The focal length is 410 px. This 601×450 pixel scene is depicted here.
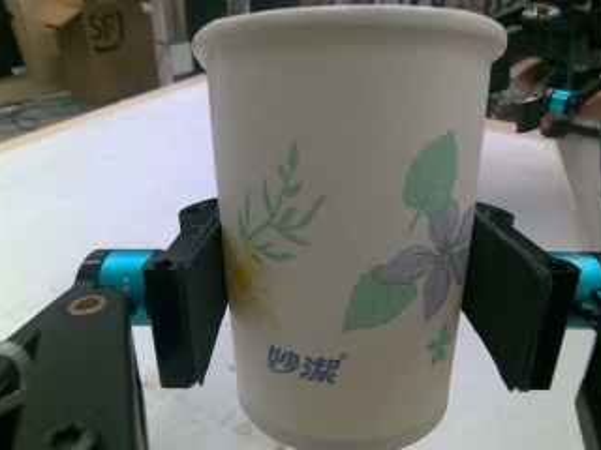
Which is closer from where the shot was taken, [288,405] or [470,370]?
[288,405]

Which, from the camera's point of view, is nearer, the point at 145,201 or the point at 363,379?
the point at 363,379

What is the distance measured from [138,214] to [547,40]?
0.33 metres

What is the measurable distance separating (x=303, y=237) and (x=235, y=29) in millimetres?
35

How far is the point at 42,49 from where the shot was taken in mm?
2455

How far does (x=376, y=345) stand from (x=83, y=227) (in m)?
0.28

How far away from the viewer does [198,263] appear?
0.07 meters

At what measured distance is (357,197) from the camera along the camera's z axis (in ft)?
0.21

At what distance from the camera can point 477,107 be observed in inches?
2.73

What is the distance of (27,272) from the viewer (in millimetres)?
252

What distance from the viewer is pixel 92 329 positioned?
5.9cm

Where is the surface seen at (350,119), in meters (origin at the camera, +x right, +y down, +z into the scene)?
(0.007, -0.016, 0.060)

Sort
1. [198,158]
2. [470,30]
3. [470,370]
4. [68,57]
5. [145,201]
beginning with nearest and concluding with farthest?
1. [470,30]
2. [470,370]
3. [145,201]
4. [198,158]
5. [68,57]

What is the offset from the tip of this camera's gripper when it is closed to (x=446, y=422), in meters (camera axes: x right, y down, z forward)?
(0.055, 0.082, 0.070)

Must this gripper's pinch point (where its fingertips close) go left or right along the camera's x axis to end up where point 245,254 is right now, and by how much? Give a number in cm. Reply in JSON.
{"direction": "left", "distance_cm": 2.1}

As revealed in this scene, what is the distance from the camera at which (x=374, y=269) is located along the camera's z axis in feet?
0.22

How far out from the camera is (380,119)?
6.0 centimetres

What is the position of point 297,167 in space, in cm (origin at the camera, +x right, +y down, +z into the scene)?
(0.0, -0.9, 6.4)

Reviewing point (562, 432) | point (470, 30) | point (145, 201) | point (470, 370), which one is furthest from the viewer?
point (145, 201)

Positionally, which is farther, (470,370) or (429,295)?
(470,370)

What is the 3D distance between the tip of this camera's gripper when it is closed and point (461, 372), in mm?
135

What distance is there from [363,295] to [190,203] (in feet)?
0.92

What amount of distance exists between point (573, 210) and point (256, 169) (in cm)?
37.9

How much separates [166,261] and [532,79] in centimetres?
34.7

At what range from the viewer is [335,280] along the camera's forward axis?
0.07 m

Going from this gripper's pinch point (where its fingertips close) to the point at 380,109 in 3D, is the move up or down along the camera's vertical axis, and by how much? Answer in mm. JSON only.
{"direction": "up", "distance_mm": 24}

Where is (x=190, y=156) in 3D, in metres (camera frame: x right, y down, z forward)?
(-0.109, -0.068, 0.404)
